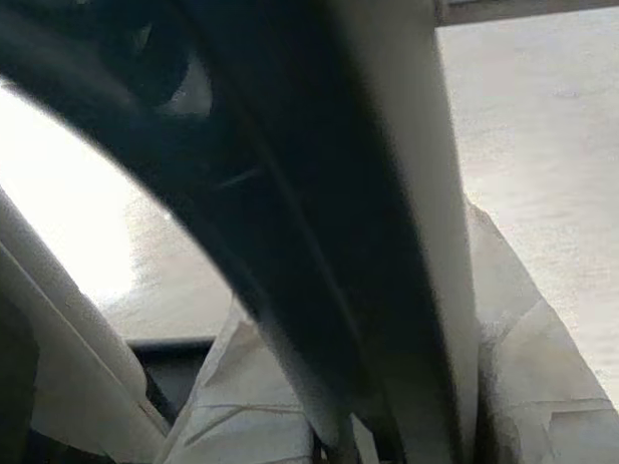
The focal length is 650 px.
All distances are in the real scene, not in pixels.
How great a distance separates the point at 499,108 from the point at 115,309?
24.4 centimetres

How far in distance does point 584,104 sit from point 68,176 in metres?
0.319

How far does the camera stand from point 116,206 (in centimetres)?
39.9

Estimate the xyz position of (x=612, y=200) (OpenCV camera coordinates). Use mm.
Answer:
(150, -15, 317)

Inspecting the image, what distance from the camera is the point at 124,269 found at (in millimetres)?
365

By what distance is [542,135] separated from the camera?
0.356m

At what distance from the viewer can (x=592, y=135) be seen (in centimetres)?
34.6

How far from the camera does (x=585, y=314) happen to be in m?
0.286

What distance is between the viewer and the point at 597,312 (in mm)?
285

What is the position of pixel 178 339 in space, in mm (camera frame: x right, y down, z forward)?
(-66, 54, 325)

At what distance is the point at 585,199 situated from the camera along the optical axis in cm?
32.2

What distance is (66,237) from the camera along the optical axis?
15.48 inches

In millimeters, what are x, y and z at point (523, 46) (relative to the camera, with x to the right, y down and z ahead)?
(135, -117, 412)

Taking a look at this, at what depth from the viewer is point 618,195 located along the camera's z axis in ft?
1.047
